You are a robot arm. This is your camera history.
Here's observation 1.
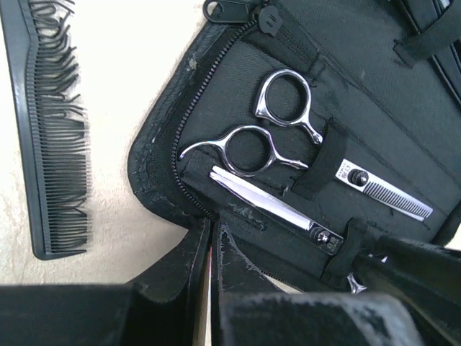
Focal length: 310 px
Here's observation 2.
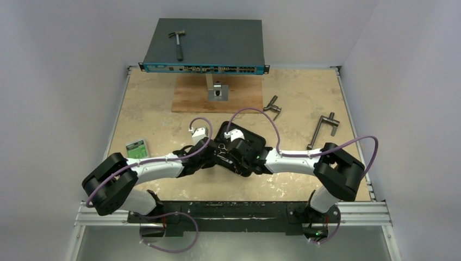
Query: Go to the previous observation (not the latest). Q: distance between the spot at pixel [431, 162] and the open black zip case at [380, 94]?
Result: 6.2 cm
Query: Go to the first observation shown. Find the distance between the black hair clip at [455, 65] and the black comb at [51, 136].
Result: 20.1 cm
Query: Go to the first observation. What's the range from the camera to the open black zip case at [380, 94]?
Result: 16.2 cm
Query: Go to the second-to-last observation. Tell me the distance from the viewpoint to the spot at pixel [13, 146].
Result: 11.7 cm
